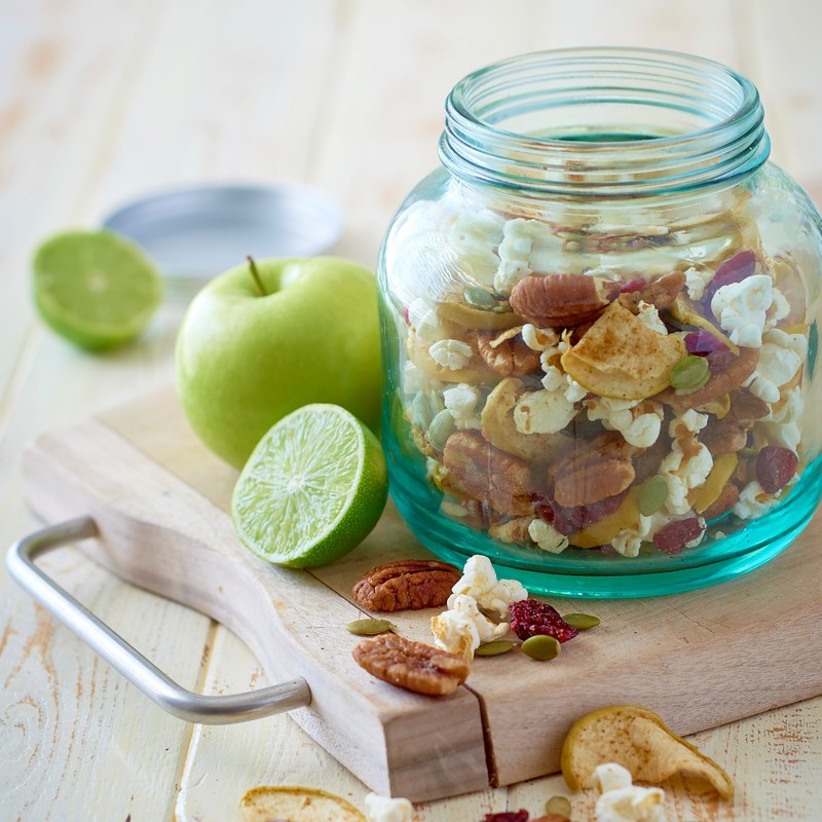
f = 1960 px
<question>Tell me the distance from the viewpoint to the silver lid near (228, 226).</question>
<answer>97.3 centimetres</answer>
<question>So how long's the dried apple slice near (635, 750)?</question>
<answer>4.7 centimetres</answer>
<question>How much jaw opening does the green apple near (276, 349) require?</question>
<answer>7.6 centimetres</answer>
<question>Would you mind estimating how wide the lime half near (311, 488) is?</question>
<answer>5.4 centimetres</answer>
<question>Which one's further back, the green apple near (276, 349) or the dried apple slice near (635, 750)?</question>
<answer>the green apple</answer>
